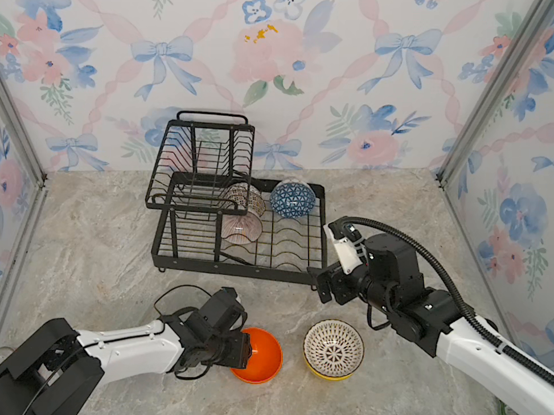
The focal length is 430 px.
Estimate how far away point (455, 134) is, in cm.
115.8
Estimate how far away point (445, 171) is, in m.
1.238
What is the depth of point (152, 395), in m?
0.845
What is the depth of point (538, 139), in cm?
92.6
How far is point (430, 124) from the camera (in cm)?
113.8
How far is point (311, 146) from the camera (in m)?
1.195
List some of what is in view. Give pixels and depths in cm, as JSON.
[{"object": "blue triangle pattern bowl", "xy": [290, 198], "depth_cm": 113.3}, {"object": "brown checker pattern bowl", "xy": [251, 201], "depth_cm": 111.4}, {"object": "white lattice yellow bowl", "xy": [332, 349], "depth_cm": 86.8}]
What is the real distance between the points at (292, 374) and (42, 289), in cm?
59.8
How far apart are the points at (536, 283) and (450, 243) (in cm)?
20.6
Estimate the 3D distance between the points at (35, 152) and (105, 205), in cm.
26.0
